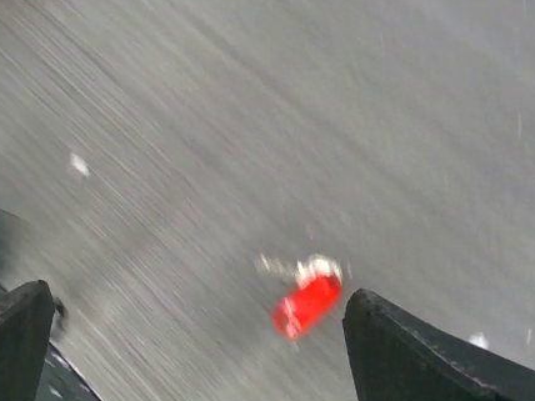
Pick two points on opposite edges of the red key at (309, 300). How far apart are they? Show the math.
Actual span ≈ 4.9 cm
Opposite edges: (279, 331), (335, 275)
Span in the image = √((335 - 279)² + (331 - 275)²) = 79 px
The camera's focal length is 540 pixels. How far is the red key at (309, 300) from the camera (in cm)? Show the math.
Distance = focal length × actual span / span in the image = 540 × 4.9 / 79 = 33.5 cm
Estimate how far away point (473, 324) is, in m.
0.311
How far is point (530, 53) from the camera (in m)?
0.323
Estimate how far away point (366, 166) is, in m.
0.336
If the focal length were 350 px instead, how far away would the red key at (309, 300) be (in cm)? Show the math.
Distance = focal length × actual span / span in the image = 350 × 4.9 / 79 = 21.7 cm
